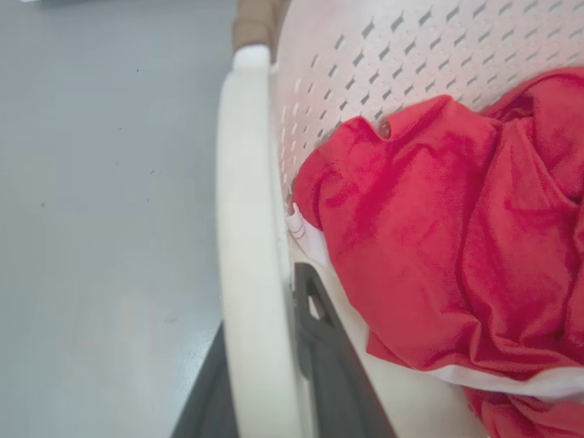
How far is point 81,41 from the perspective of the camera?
0.24m

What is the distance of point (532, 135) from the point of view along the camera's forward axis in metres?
0.19

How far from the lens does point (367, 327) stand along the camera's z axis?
21.2 cm

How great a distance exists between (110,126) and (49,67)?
62 mm

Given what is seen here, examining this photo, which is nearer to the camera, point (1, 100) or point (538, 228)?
point (538, 228)

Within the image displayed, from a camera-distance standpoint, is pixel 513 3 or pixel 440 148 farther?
pixel 440 148

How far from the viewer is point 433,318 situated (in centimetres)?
18.7

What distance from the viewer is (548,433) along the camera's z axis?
0.14 m

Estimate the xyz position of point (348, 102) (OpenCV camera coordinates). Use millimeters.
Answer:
(28, -60, 183)

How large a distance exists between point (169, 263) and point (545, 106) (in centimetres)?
23.3

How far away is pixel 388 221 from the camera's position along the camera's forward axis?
0.657 feet

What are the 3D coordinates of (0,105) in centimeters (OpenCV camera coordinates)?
(-19.7, -7.7, 23.0)

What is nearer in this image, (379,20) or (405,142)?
(379,20)

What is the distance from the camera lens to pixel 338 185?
20.7 centimetres

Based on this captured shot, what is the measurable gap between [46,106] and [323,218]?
20.0 centimetres

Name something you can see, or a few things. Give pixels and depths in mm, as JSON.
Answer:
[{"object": "cream perforated plastic laundry basket", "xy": [404, 35], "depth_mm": 155}]

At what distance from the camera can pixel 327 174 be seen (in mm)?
207

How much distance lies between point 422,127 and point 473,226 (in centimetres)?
6.3
